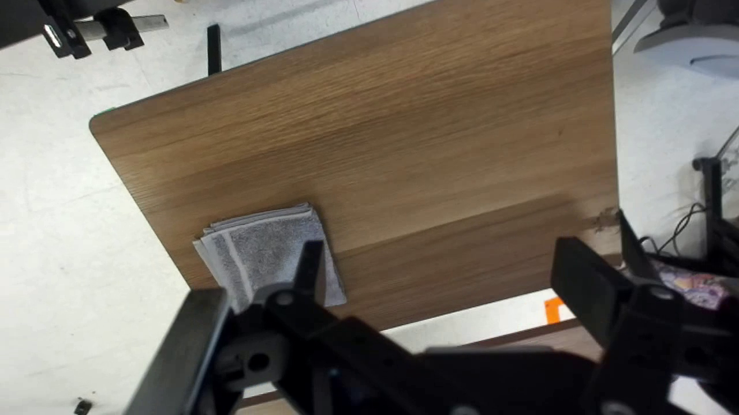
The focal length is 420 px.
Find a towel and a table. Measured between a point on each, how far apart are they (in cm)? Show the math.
Towel: at (272, 248), depth ≈ 58.4 cm
Table: at (415, 144), depth ≈ 53.2 cm
Offset across the image ≈ 23.5 cm
Depth offset = 58.4 - 53.2 = 5.2 cm
Total distance = sqrt(offset across the image^2 + depth offset^2) = sqrt(23.5^2 + 5.2^2) = 24.1 cm
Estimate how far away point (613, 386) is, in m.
0.07
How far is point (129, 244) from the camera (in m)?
1.36
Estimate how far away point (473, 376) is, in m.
0.09
